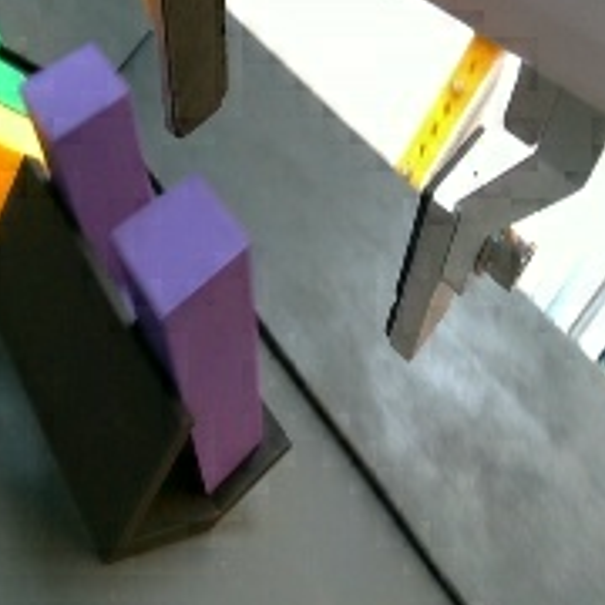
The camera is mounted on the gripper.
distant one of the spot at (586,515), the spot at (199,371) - The spot at (586,515).
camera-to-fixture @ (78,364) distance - 0.18 m.
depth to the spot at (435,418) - 0.40 m.
